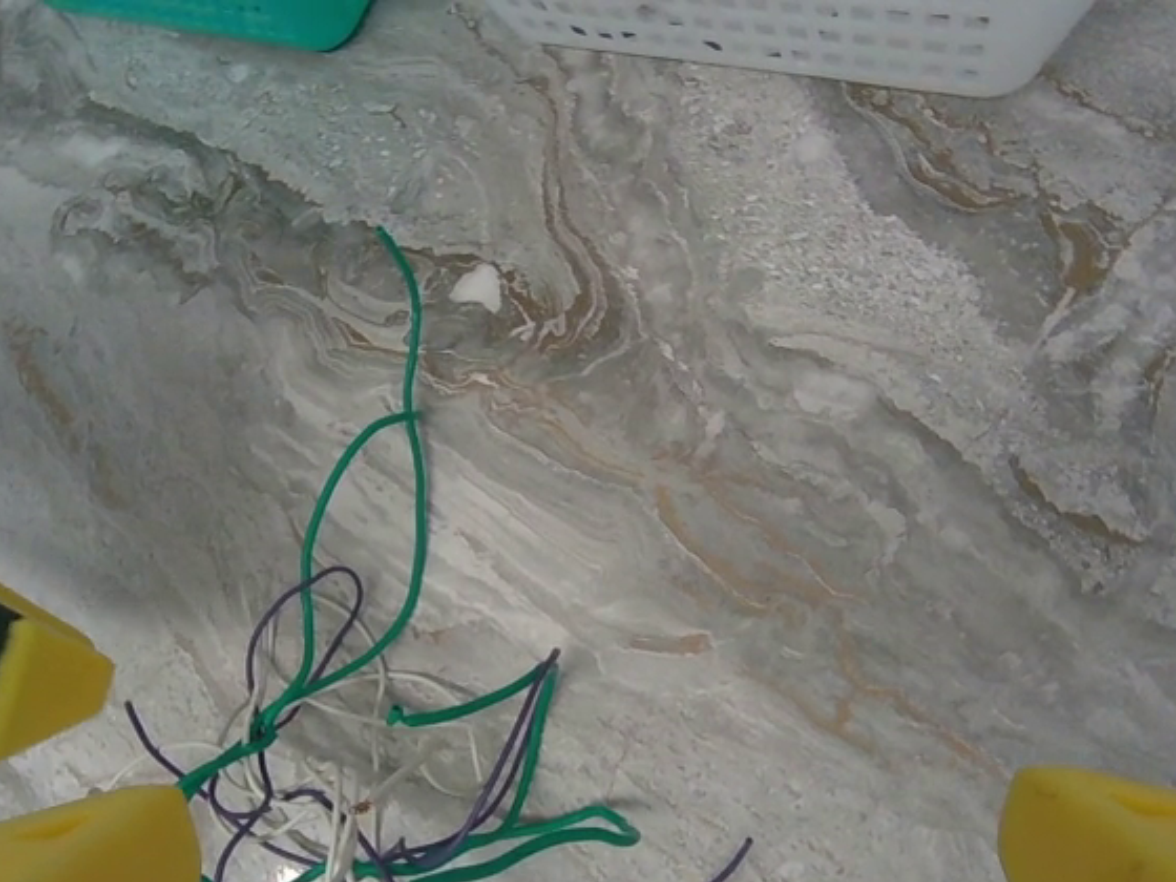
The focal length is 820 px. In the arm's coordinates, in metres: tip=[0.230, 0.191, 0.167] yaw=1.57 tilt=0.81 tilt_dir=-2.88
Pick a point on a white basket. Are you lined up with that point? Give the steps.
White basket: pixel (956, 47)
Going straight down, the gripper lands at: (740, 797)
Offset right in the picture ≈ 0.084 m
Offset up in the picture ≈ 0.206 m
Picture right, in the arm's axes = (cos(yaw), sin(yaw)) = (cos(1.57), sin(1.57)) = (0.001, 1.000)
Picture up, in the arm's axes = (-sin(yaw), cos(yaw)) = (-1.000, 0.001)
Move = offset right × picture right + offset up × picture up = 0.084 × (0.001, 1.000) + 0.206 × (-1.000, 0.001) = (-0.206, 0.084) m
New position = tip + move = (0.230, 0.191) + (-0.206, 0.084) = (0.024, 0.275) m
Length of the move = √((-0.206)² + 0.084²) = 0.222 m
Lined up (within 0.02 m)? 0.222 ≥ 0.02, so no
